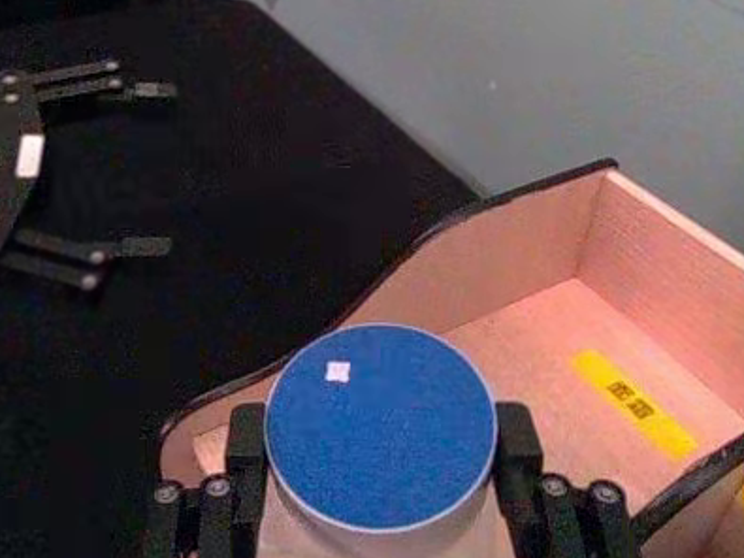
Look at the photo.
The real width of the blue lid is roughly 4.6 centimetres.
